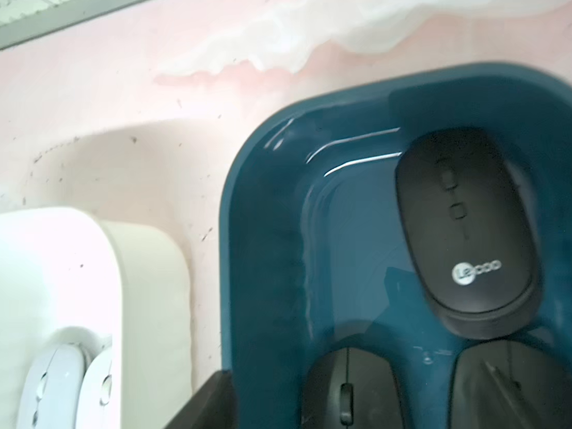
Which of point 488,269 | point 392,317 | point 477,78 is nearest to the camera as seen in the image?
point 477,78

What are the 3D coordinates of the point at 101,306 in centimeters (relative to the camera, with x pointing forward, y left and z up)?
(29.5, 13.3, -6.3)

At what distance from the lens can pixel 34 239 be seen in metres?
0.292

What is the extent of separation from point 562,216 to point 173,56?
0.277 m

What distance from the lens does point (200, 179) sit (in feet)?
0.856

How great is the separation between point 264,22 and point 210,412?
0.745 ft

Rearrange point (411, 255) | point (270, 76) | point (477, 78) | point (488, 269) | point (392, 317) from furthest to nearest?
point (270, 76), point (392, 317), point (411, 255), point (488, 269), point (477, 78)

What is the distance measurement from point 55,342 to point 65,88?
19.4 cm

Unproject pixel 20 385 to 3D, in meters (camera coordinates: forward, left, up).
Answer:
(0.306, 0.190, -0.116)

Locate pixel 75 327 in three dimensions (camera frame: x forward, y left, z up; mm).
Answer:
(307, 156, -79)

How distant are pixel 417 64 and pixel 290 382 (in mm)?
184

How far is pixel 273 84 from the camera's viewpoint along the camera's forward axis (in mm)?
235

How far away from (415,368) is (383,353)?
0.019 meters

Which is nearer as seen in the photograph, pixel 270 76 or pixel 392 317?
pixel 392 317

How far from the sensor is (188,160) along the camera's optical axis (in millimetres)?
266

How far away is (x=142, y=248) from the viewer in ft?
0.751

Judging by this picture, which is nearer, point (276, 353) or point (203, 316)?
point (276, 353)

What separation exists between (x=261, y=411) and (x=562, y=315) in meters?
0.152

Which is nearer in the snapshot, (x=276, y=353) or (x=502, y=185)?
(x=502, y=185)

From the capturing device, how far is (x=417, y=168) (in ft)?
0.546

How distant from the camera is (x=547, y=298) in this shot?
15.1cm

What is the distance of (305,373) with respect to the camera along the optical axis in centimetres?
20.5

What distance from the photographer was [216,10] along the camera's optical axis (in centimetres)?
26.2
